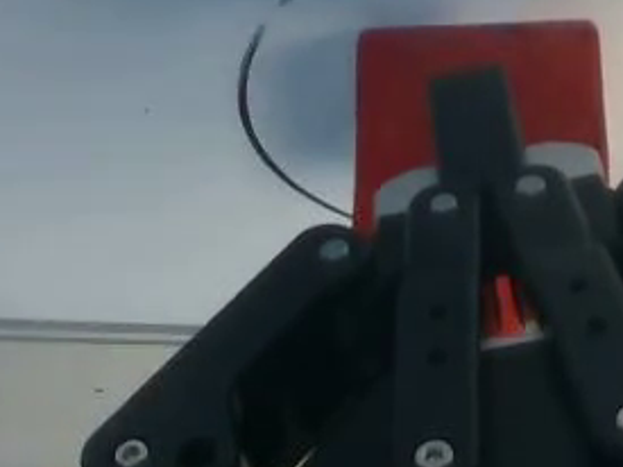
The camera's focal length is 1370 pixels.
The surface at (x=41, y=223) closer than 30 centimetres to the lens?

no

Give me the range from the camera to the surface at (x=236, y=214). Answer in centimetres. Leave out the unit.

36.4

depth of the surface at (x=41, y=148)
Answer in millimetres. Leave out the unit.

337

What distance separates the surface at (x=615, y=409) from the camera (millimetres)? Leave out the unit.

140

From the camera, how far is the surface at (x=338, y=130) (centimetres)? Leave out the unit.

32.3

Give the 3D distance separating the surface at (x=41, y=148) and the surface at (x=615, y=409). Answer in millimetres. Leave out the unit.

223

